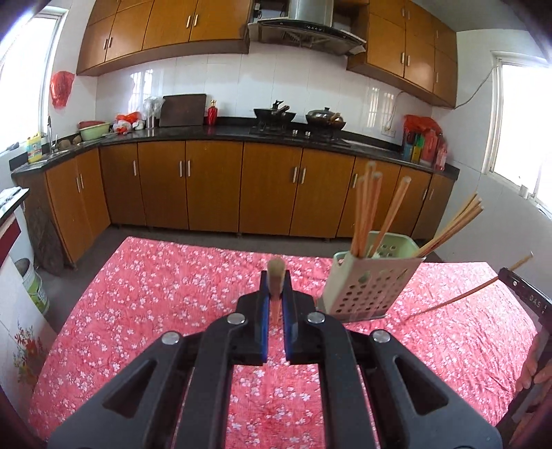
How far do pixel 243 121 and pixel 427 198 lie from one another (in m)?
1.77

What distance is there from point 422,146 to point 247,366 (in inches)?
86.15

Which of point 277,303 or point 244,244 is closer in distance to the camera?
point 277,303

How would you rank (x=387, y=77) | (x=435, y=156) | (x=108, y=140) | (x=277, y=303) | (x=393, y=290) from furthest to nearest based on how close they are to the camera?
(x=435, y=156), (x=387, y=77), (x=108, y=140), (x=393, y=290), (x=277, y=303)

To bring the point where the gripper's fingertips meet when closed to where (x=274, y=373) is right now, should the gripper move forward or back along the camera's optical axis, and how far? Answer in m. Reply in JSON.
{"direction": "forward", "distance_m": 0.102}

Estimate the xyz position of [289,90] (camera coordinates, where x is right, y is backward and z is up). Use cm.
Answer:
(12.0, -157.0, 117.0)

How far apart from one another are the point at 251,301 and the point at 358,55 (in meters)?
1.95

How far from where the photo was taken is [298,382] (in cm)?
22.2

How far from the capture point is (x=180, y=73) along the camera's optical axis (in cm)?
139.4

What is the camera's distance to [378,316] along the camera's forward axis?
326 millimetres

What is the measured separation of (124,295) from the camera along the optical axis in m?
0.29

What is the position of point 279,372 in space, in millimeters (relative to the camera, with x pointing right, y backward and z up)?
(6, -234, -196)

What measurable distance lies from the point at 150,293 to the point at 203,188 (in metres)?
1.16

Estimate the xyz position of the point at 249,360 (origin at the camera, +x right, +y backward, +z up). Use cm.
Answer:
(-0.9, -6.5, -4.8)

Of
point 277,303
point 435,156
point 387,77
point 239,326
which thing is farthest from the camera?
point 435,156

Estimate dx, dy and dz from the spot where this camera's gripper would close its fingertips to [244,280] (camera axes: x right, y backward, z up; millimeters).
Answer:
(-58, -252, -67)

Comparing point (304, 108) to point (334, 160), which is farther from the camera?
point (304, 108)

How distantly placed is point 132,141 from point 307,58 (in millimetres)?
1573

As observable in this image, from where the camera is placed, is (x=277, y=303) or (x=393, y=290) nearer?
(x=277, y=303)

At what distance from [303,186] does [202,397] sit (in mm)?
1439

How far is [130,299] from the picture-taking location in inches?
11.33

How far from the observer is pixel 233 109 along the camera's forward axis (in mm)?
1618

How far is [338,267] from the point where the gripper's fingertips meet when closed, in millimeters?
179

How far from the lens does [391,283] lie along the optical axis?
0.28m

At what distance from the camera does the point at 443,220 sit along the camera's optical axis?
163.9 cm

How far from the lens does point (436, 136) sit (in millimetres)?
1449

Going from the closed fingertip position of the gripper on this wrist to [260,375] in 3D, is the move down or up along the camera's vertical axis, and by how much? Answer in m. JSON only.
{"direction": "down", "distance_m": 0.161}
